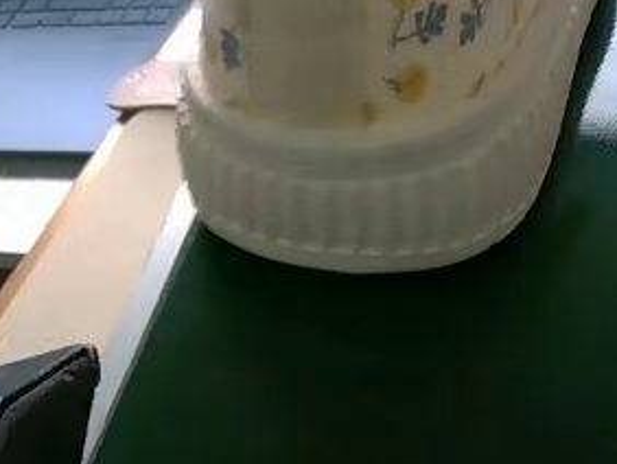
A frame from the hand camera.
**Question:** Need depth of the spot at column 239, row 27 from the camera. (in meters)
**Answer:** Looks like 0.158 m.

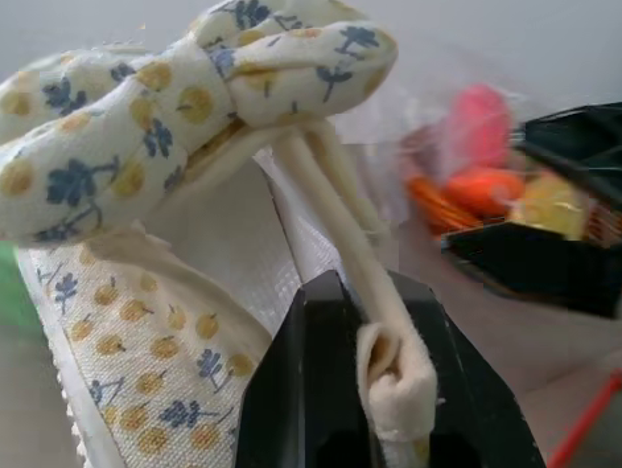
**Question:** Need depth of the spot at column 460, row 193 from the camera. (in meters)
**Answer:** Looks like 0.474 m.

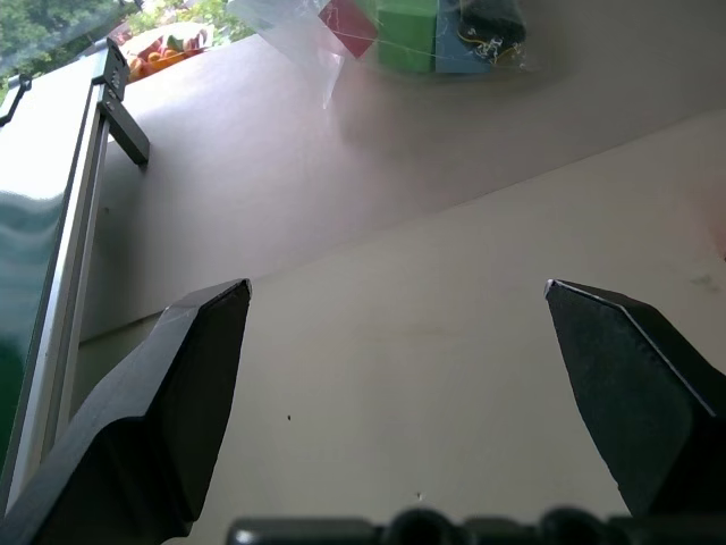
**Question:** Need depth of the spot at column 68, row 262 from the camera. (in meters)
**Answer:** Looks like 0.227 m.

